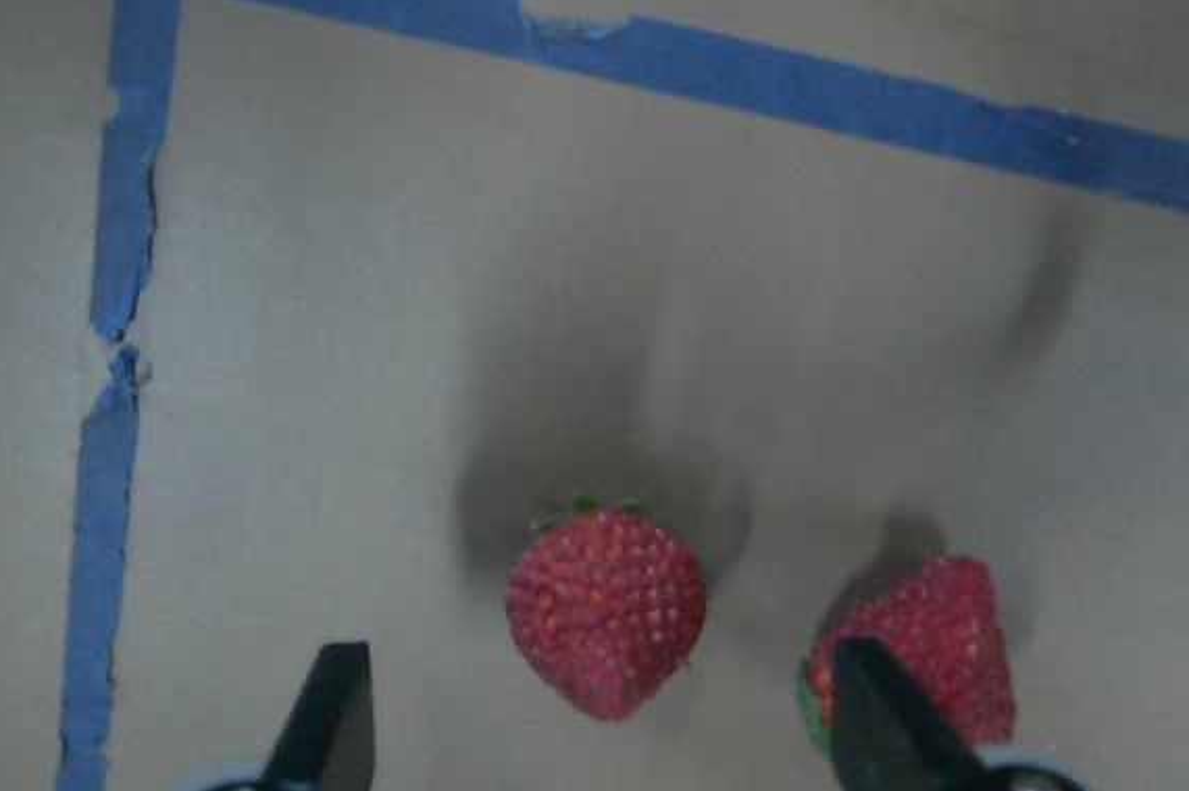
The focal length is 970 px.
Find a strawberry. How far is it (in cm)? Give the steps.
Location: (609, 598)
Edges: (542, 678), (667, 533)
Size in pixels = √((667 − 542)² + (678 − 533)²) = 191 px
Actual size ≈ 2.9 cm
Depth = focal length × actual size ÷ size in pixels = 970 × 2.9 ÷ 191 = 14.7 cm
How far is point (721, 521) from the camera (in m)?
0.165
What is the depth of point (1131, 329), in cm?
14.9
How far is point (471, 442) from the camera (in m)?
0.162
